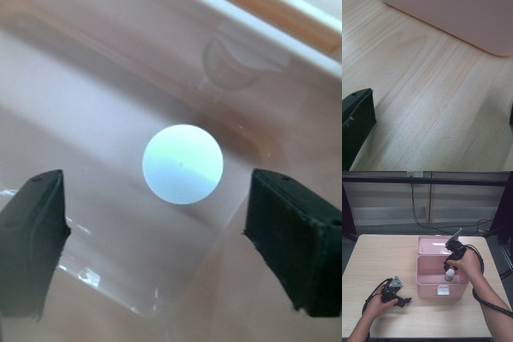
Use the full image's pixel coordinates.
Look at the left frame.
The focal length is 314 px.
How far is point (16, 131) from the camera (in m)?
0.216
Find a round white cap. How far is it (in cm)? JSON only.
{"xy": [181, 164], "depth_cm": 15.5}
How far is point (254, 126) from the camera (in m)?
0.200
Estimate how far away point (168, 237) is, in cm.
21.5
